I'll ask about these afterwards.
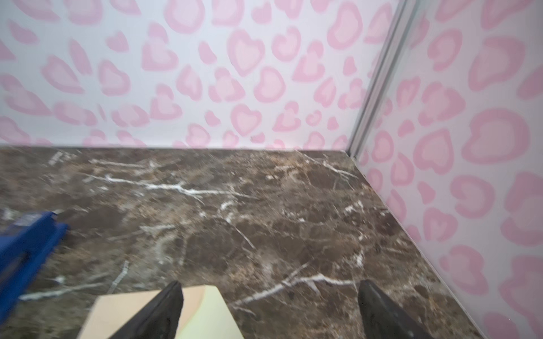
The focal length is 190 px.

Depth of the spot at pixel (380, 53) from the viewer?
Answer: approx. 0.406 m
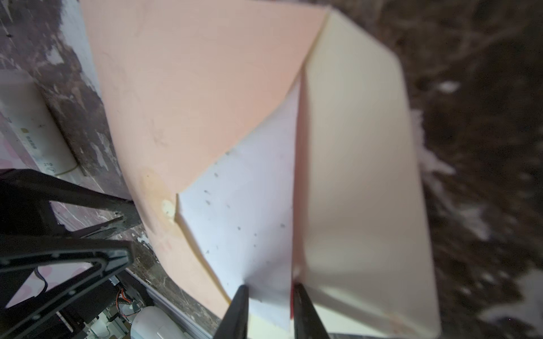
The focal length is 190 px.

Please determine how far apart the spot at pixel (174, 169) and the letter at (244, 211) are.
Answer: approx. 0.038 m
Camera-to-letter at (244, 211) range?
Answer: approx. 0.075 m
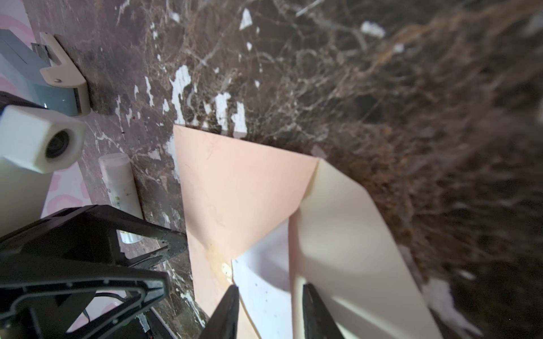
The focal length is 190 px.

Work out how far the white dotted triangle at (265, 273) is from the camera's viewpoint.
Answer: approx. 0.108 m
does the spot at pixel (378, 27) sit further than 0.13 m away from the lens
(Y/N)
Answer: N
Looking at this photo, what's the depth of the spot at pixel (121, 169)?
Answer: approx. 0.198 m
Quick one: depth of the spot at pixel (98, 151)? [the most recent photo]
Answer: approx. 0.287 m
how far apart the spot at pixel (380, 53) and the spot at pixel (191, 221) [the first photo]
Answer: approx. 0.485 m
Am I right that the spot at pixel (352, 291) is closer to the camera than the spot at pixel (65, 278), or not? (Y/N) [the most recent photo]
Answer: Y
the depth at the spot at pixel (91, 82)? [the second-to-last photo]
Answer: approx. 0.112 m
